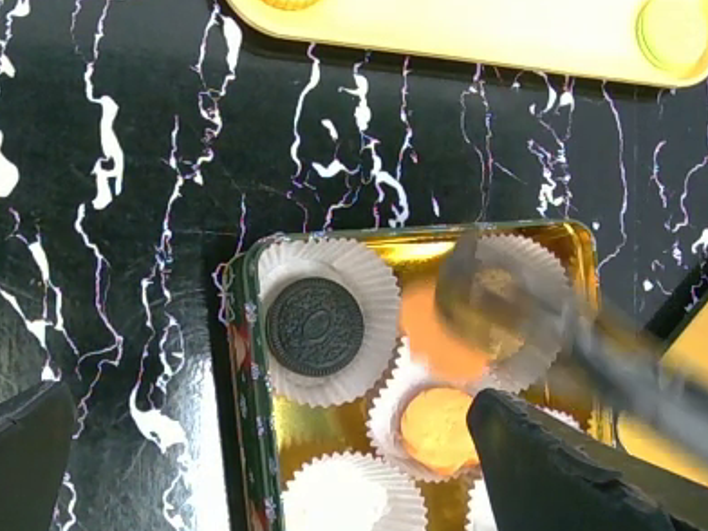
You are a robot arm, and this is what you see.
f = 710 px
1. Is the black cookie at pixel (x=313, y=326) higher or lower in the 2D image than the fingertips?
higher
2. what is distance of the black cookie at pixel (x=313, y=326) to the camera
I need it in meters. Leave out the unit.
0.32
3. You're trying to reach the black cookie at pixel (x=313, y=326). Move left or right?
right
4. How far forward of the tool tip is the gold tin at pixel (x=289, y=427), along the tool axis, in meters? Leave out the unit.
0.09
